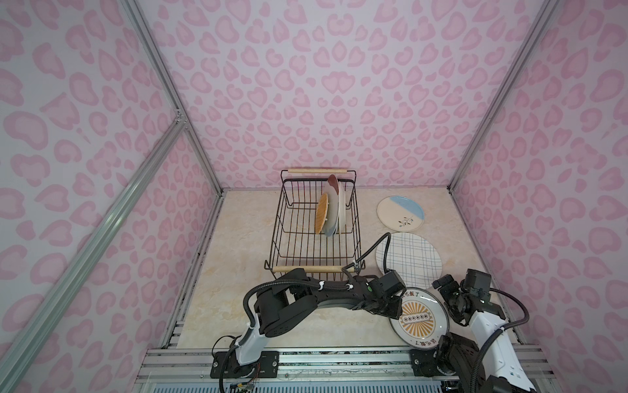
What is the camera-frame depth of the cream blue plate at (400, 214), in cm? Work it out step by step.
Opposite edges: (377, 205), (422, 223)
Actual span ≈ 21.1 cm
Span in the image = √((422 − 377)² + (223 − 205)²) = 48 px
Focal length ≈ 240 px
Depth = focal length × actual span ÷ span in the image = 240 × 21.1 ÷ 48 = 105.5 cm
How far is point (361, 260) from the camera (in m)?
0.737
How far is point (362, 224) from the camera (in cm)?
108.8
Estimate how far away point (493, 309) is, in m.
0.587
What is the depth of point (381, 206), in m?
1.143
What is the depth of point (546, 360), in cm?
75.4
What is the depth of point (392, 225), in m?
1.079
